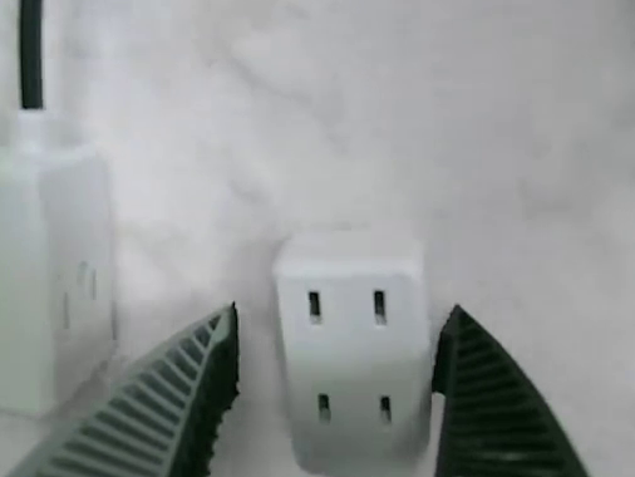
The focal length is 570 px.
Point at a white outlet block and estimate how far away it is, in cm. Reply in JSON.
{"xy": [350, 285], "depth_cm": 11.0}
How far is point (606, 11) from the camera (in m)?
0.101
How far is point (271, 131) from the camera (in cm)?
11.4
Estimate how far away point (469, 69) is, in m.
0.107
